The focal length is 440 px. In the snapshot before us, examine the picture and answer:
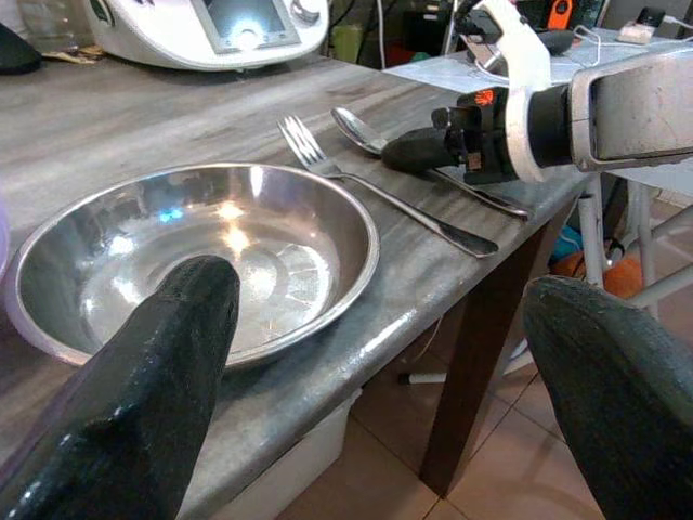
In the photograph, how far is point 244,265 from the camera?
0.23 meters

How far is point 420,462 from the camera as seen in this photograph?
0.86 m

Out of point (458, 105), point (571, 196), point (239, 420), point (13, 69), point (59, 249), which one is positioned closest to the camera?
point (239, 420)

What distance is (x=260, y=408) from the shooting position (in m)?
0.17

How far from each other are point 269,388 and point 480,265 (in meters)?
0.13

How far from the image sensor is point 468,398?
0.62 metres

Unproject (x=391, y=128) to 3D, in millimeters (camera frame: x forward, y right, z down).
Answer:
(407, 36, -121)

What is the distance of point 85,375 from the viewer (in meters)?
0.06

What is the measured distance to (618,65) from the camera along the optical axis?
209 mm

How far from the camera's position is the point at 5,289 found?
0.546ft

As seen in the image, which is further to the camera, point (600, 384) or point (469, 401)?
point (469, 401)

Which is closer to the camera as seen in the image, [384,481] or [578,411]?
[578,411]

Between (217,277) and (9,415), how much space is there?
0.13 metres

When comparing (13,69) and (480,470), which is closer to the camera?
(13,69)

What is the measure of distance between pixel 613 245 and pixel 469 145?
0.81 metres

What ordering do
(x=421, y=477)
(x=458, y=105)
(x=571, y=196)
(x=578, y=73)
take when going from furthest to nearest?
1. (x=421, y=477)
2. (x=571, y=196)
3. (x=458, y=105)
4. (x=578, y=73)

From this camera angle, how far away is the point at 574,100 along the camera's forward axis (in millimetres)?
223

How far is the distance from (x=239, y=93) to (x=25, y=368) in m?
0.37

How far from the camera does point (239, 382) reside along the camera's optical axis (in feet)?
0.57

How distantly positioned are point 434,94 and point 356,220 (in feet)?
1.07

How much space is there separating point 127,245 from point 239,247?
0.06m

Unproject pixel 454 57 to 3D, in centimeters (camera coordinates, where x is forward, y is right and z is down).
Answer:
(66.3, 15.4, -30.4)

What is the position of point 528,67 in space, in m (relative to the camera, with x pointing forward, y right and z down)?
(0.245, 0.098, -0.107)
